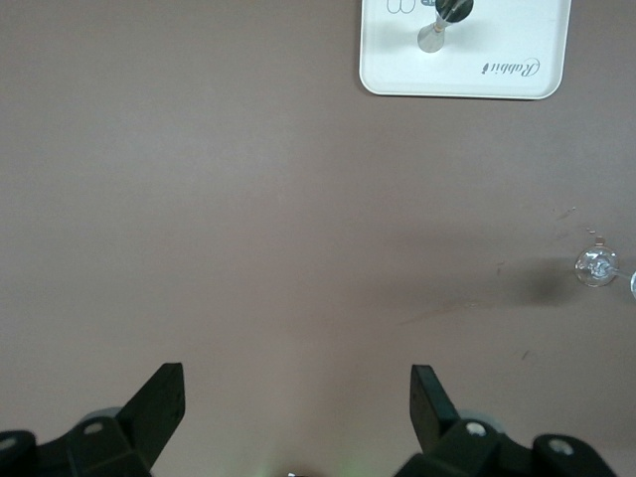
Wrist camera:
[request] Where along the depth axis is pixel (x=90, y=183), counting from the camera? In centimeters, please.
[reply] 62.7
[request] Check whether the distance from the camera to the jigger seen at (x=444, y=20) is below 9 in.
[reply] no
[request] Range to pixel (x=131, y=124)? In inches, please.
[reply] 24.1
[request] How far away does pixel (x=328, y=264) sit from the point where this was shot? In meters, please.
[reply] 0.641
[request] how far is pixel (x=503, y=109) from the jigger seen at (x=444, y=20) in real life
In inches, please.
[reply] 7.1
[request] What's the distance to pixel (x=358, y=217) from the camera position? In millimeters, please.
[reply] 628
